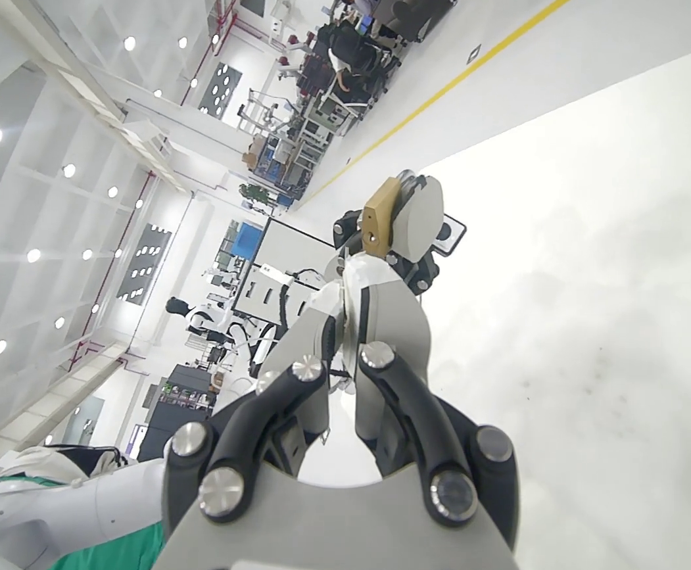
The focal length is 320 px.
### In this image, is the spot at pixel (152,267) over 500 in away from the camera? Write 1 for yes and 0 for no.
0

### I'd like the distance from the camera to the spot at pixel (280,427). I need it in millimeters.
76 mm

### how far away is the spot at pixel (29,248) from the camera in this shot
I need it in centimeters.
374.7 cm

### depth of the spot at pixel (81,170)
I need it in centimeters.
416.1 cm

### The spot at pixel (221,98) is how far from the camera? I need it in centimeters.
608.4 cm

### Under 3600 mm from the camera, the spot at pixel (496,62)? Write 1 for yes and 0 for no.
1

